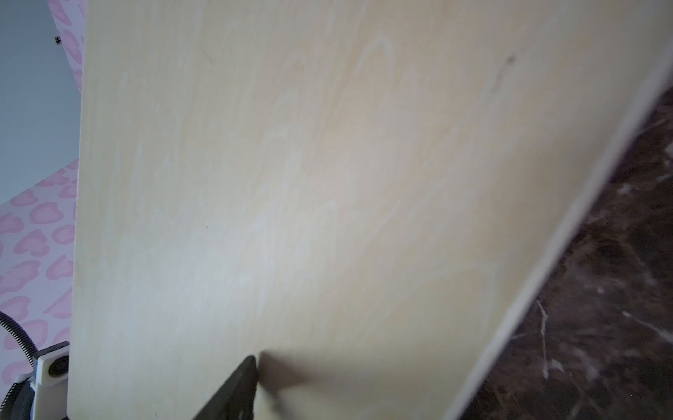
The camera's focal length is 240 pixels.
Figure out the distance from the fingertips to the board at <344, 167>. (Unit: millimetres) 68 mm
